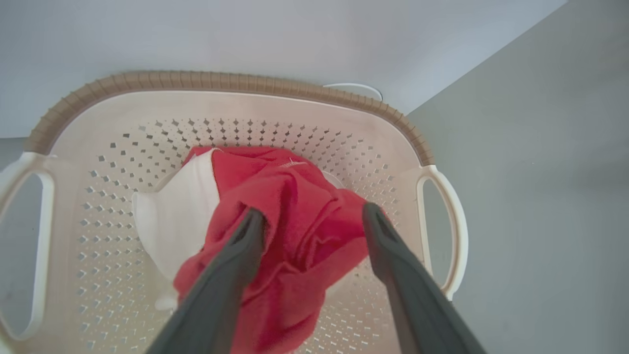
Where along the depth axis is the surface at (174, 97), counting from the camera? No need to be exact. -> Estimated at 0.16 m.
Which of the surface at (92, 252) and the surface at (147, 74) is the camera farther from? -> The surface at (92, 252).
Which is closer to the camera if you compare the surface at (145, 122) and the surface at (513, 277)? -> The surface at (145, 122), by the look of it.
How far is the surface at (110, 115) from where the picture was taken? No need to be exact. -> It's 0.16 m away.
